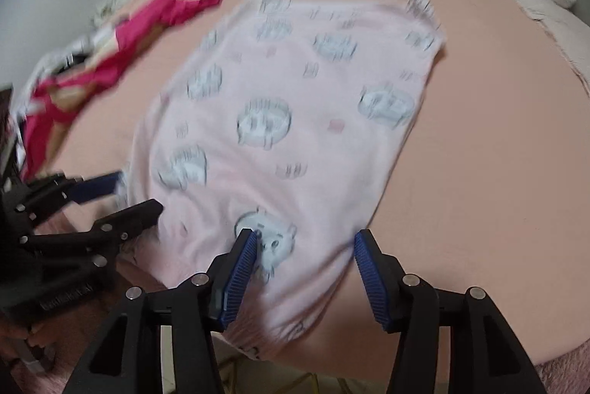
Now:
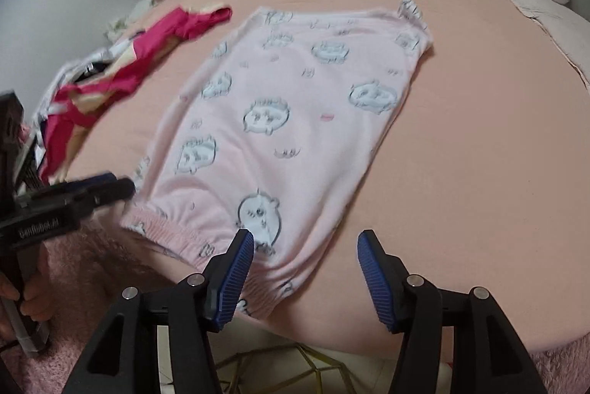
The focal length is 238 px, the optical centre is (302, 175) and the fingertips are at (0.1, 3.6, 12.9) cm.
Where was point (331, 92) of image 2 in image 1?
[338, 96]
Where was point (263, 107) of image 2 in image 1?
[260, 112]
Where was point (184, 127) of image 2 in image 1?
[168, 133]
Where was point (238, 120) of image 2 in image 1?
[231, 127]
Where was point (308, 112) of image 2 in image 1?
[313, 120]
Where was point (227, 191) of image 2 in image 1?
[222, 211]
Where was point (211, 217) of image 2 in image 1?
[205, 242]
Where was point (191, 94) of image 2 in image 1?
[176, 92]
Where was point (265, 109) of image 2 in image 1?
[263, 114]
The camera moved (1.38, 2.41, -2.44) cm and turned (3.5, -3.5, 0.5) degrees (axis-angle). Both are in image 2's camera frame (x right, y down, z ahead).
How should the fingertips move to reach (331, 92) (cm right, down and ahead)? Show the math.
Match in image 1: (338, 96)
Lens distortion: small
Without the rotation = (338, 96) rotated by (-3.5, 3.5, -0.5) degrees = (352, 111)
Disparity in x = 352 - 331 = 21 px
Pixels from centre = 352 - 302 = 50 px
Depth = (focal length · move right - pixels from centre · move ahead) / disparity = (238 · 1.38 - 50 · (-2.44)) / 21 = (328.44 - (-122)) / 21 = 450.44 / 21 = 21.4 cm
Right of the camera ≈ 2.7 cm
Down from the camera ≈ -7.8 cm
Offset = (right, down, depth) - fingertips = (2.7, -7.8, 21.4) - (0.1, 3.6, 12.9) = (2.6, -11.4, 8.5) cm
Between the fingers? no
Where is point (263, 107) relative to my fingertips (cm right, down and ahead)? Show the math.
Match in image 1: (260, 112)
Lens distortion: small
Without the rotation = (260, 112) rotated by (-3.5, 3.5, -0.5) degrees = (275, 128)
Disparity in y = 128 - 107 = 21 px
Pixels from centre = 128 - 175 = -47 px
Depth = (focal length · move down - pixels from centre · move ahead) / disparity = (238 · 2.41 - (-47) · (-2.44)) / 21 = (573.58 - 114.68) / 21 = 458.9 / 21 = 21.9 cm
Right of the camera ≈ -3.7 cm
Down from the camera ≈ -6.5 cm
Offset = (right, down, depth) - fingertips = (-3.7, -6.5, 21.9) - (0.1, 3.6, 12.9) = (-3.8, -10.1, 9.0) cm
Between the fingers? no
